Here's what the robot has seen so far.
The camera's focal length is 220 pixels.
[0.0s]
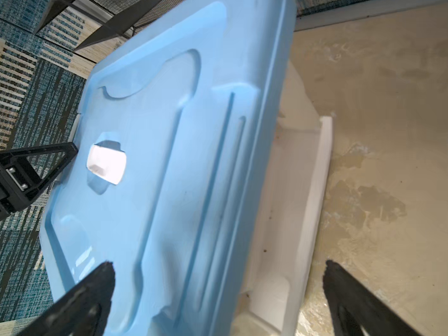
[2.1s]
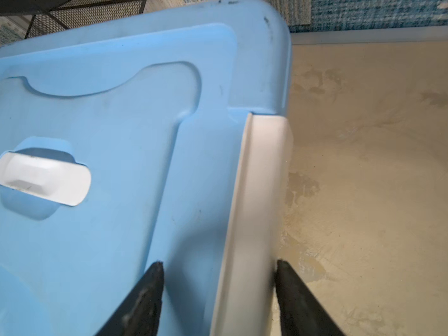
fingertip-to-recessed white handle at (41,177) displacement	left by 12cm, up by 1cm and forward by 7cm
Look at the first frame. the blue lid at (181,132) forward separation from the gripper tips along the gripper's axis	6cm
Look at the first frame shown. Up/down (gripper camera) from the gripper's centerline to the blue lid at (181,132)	up
